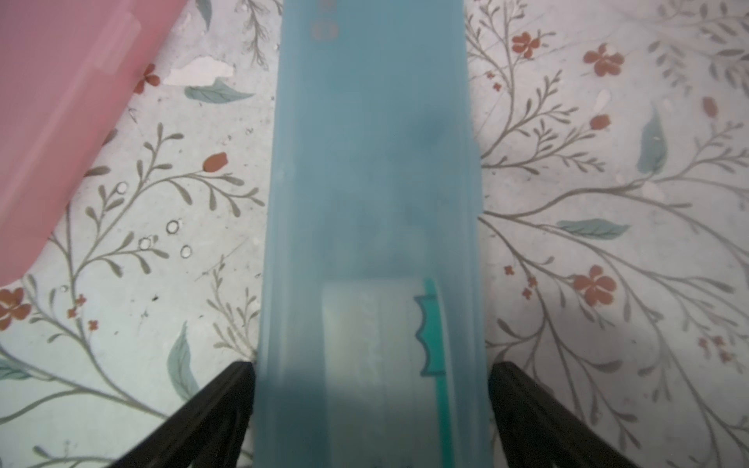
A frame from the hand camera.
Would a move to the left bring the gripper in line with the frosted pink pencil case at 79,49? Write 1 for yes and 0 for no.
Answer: 1
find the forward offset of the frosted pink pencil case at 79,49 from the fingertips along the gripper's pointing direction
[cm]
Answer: 6.6 centimeters.
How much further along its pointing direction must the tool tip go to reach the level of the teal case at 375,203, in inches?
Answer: 1.7 inches.
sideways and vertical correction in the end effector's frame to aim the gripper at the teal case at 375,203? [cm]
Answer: 0.1 centimeters right / 4.7 centimeters up.
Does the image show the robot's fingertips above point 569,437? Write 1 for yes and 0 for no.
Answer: 1.
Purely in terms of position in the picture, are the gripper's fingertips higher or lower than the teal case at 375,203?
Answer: Lower.
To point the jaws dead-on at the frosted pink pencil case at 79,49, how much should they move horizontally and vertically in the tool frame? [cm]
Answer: 12.4 centimeters left / 10.2 centimeters up.
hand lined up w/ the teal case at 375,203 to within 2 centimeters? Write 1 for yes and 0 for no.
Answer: 0
